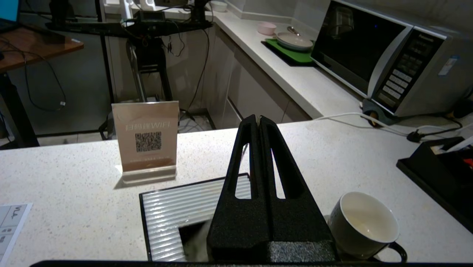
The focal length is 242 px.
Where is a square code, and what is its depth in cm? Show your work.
Pixel: (146, 139)
Opposite edges: (135, 143), (161, 140)
Apparent size = √((161 - 135)² + (143 - 140)²) = 26 px
Physical size ≈ 4.4 cm
Distance from the camera = focal length × physical size / apparent size = 242 × 4.4 / 26 = 41.0 cm
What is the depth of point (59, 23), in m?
1.05
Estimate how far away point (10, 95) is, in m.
1.07
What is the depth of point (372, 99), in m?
0.84
